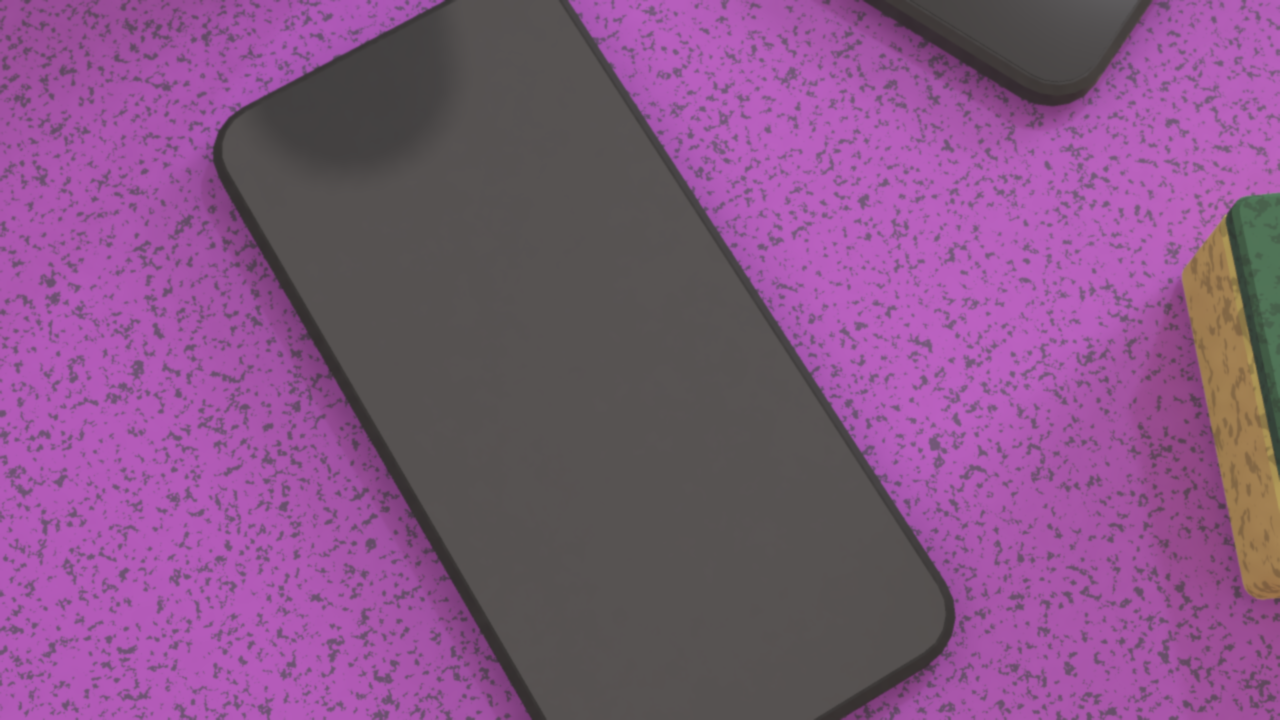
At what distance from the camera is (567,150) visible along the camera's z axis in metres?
0.380

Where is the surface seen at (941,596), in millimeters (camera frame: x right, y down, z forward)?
(52, 41, 357)

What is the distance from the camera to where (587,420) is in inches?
14.38

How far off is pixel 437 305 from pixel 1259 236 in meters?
0.143

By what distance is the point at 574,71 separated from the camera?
38.5 cm

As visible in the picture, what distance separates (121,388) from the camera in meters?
0.375

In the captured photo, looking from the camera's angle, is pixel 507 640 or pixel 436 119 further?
pixel 436 119

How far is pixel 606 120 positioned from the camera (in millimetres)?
382

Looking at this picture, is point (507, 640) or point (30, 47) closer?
point (507, 640)

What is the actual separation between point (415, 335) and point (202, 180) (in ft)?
0.176

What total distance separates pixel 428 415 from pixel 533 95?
6.4 centimetres

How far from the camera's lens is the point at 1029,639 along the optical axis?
36.3 cm

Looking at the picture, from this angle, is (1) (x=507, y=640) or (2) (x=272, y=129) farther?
(2) (x=272, y=129)

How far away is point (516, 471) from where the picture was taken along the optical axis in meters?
0.362

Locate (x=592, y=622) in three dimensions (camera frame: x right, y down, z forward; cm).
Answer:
(-0.8, 4.5, 35.5)

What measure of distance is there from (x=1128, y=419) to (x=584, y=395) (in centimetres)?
9.9

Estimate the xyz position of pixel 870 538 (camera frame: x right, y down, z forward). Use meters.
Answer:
(0.040, 0.031, 0.359)

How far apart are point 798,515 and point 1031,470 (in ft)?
0.147

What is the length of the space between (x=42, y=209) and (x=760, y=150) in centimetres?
13.4

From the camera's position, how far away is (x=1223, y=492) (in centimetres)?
37.1

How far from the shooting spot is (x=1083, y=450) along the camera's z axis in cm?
37.3
